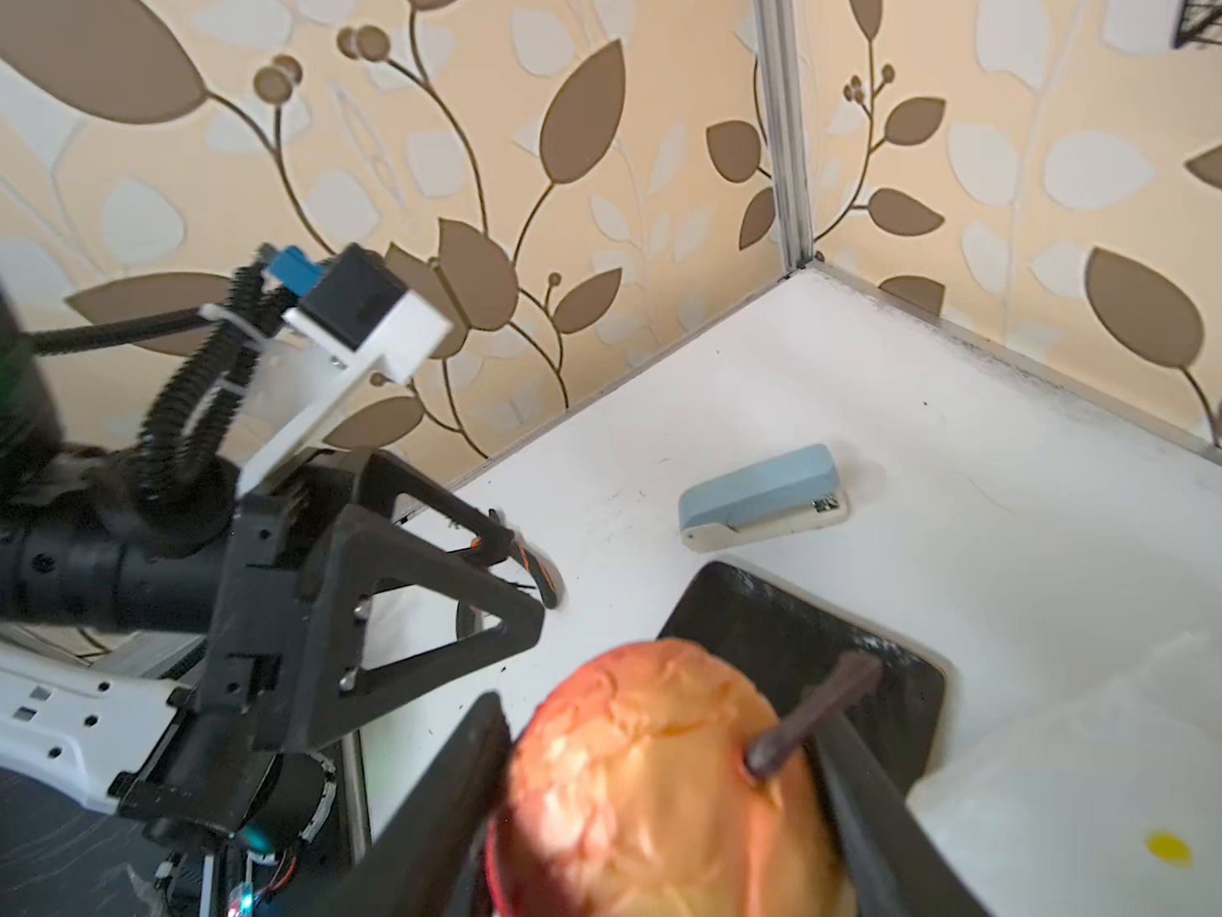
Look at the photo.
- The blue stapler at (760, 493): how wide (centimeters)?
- 6.9cm
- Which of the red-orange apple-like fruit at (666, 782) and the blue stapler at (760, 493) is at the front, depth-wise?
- the red-orange apple-like fruit
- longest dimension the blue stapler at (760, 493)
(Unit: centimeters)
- 14.3cm
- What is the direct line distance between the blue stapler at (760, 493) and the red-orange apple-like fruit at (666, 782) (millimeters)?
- 423mm
